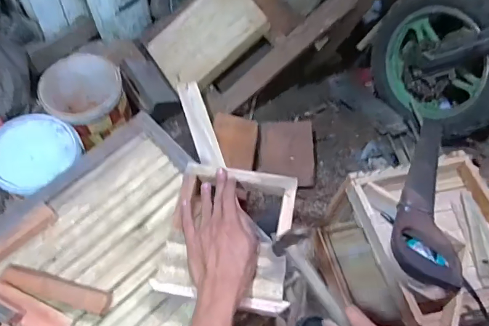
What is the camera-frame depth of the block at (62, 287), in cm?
50.9
